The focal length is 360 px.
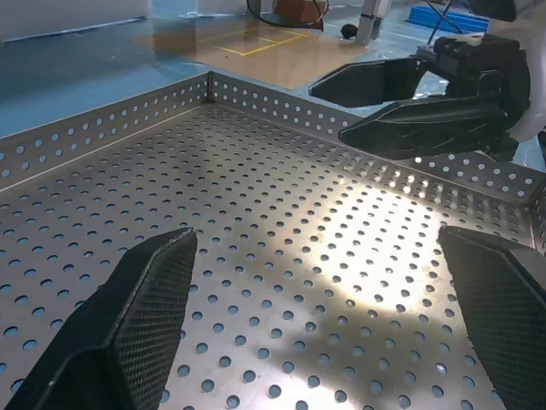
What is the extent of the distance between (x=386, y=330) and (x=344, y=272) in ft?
0.159

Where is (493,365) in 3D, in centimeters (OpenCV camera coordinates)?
(4.8, 3.5, 7.5)

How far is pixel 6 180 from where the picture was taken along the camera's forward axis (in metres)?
0.279

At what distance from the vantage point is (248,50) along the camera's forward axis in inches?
27.71

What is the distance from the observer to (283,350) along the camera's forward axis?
0.627 ft

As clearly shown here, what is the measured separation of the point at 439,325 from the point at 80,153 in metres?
0.325

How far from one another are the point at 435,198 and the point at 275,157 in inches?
6.35

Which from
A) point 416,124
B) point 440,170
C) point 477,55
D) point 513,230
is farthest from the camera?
point 440,170

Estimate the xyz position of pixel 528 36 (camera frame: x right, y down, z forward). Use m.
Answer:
(0.130, -0.086, 0.177)

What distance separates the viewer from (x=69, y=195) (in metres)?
0.282

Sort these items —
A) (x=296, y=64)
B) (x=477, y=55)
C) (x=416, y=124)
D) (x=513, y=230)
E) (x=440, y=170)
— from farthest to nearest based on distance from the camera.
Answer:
(x=296, y=64) → (x=440, y=170) → (x=513, y=230) → (x=477, y=55) → (x=416, y=124)

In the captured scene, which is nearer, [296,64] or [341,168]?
[341,168]

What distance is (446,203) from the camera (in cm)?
33.1

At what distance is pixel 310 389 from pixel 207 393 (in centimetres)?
5.1

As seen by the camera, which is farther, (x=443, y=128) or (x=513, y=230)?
(x=513, y=230)

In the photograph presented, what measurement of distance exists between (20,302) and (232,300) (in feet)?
0.392

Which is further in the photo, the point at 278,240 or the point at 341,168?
the point at 341,168

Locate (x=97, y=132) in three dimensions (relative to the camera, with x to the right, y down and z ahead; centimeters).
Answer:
(-16.4, -6.8, 33.7)

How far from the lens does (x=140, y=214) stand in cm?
27.3

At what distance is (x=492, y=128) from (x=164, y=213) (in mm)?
222

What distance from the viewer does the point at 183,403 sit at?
0.164 meters

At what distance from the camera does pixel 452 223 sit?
30.6cm

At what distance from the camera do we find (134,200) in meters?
0.285
